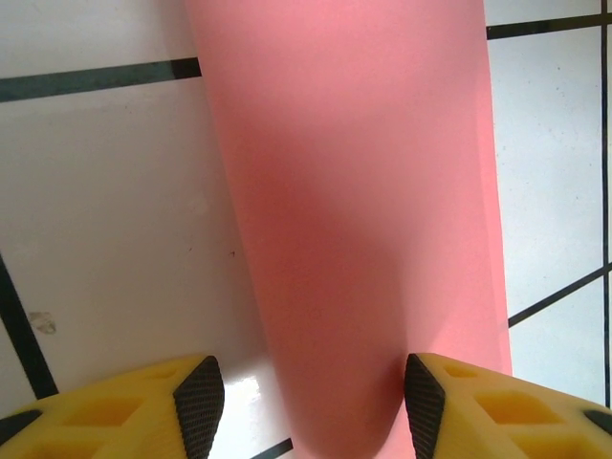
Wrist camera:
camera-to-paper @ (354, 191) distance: 9.9 centimeters
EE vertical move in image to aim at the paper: up
